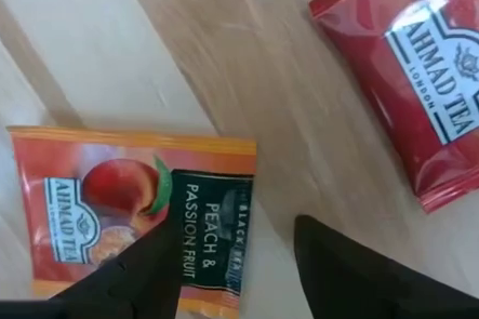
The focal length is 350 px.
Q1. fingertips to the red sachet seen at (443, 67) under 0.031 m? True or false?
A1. False.

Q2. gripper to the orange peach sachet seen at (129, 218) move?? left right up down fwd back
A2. 0.033 m to the left, 0.006 m up, 0.006 m back.

